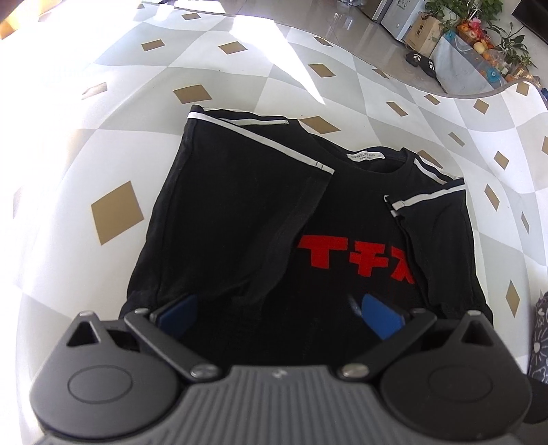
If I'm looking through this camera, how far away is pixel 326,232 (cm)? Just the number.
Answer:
21.0
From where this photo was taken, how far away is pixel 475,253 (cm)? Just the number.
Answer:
26.7
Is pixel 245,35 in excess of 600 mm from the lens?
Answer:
no
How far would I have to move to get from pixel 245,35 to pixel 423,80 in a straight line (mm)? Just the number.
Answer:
1521
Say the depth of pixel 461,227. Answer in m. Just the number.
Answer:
0.255
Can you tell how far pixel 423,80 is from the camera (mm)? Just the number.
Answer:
1289
